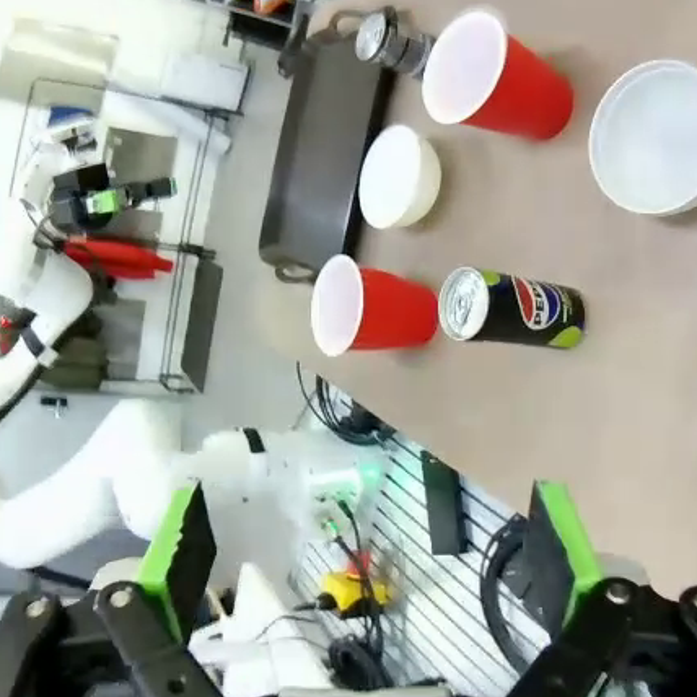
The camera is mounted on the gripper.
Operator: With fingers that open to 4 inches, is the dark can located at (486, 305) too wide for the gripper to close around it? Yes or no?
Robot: no
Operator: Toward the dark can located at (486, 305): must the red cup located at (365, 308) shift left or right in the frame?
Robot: right
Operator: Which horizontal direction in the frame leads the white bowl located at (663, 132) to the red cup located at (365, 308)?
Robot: left
